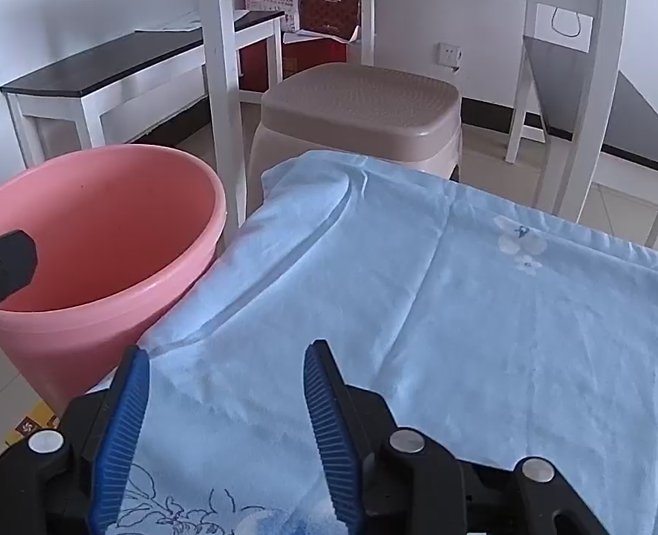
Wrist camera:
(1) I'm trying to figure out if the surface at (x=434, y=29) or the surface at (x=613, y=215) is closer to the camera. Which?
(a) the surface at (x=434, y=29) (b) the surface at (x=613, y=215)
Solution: b
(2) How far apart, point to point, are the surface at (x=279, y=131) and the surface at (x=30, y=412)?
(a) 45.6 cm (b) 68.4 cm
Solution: b
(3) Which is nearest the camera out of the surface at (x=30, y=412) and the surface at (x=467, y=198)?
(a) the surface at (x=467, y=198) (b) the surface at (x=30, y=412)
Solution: a
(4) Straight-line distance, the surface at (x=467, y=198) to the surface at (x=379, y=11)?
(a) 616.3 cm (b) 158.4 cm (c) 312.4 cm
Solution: b
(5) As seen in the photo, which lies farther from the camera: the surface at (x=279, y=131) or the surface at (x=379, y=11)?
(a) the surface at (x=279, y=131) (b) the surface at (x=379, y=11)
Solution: b
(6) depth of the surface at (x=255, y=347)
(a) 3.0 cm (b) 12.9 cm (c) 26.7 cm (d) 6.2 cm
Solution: c
